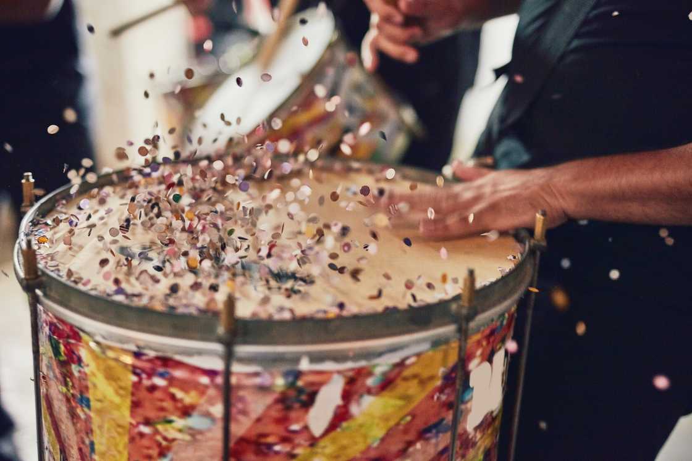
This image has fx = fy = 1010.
Q: The background drum at (x=299, y=101) — real length in feet?
A: It's about 1.3 feet long.
Q: Is it the drum hoop at (x=270, y=328) or the drum head at (x=259, y=86) that's larger?
A: The drum hoop is bigger in reality.
Q: distance the drum hoop at (x=270, y=328) and the drum head at (x=259, y=86)
Measure in feet.
A: Approximately 2.6 feet.
Q: What depth would a depth sensor at the camera report for the drum head at (x=259, y=86) in feet?
A: It's roughly 5.5 feet from the lens.
Q: Let me know the depth of the background drum at (x=299, y=101). Measure in feet.
A: Depth: 5.2 feet.
